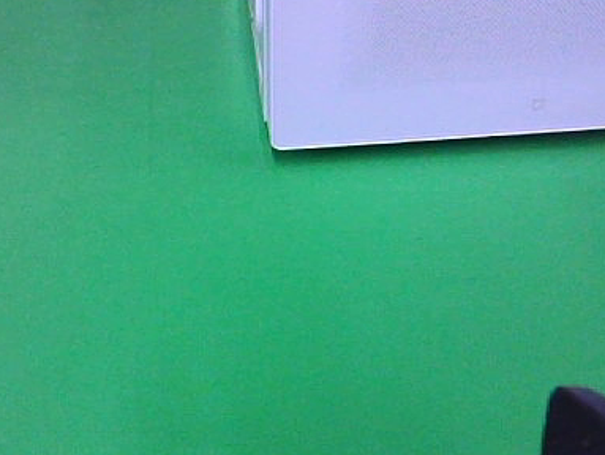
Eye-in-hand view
nearer the camera? the surface at (498, 100) or the surface at (232, 29) The surface at (498, 100).
